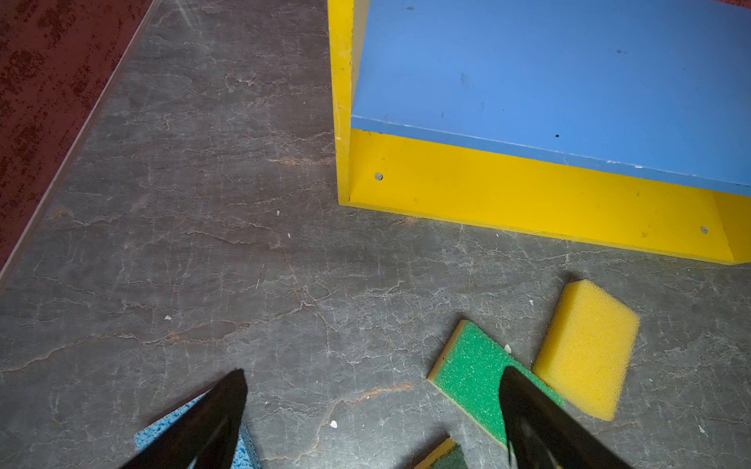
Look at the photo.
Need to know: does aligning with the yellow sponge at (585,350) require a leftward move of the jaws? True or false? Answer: false
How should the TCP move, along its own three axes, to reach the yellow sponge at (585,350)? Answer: 214 mm to the right, 131 mm down, 124 mm forward
